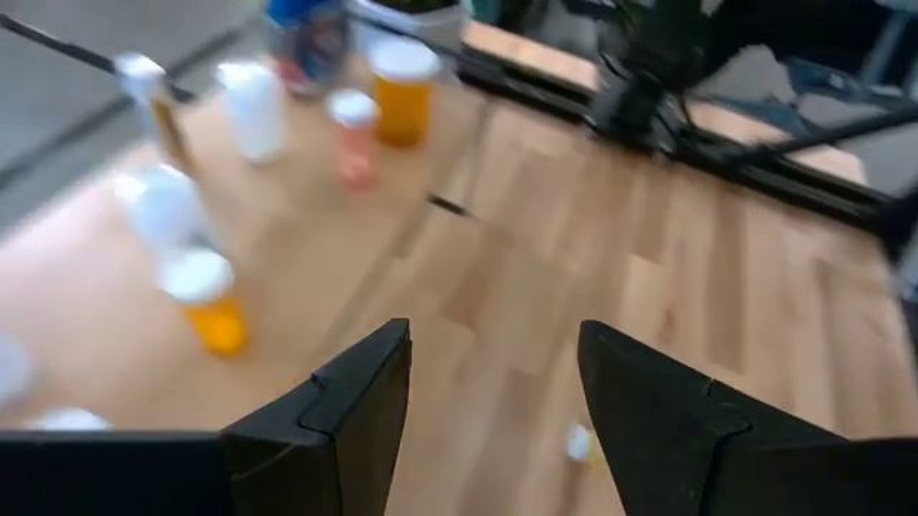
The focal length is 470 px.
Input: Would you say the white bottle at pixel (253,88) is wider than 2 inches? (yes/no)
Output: no
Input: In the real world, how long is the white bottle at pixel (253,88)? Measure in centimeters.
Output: approx. 6.4 centimeters
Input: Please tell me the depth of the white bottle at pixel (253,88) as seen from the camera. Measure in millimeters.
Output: approx. 294 millimeters
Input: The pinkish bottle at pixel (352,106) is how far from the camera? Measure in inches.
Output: approx. 11.4 inches
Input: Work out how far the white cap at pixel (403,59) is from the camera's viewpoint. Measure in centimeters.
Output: approx. 31.9 centimeters
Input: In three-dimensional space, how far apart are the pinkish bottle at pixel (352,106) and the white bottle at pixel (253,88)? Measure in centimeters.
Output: approx. 6.5 centimeters
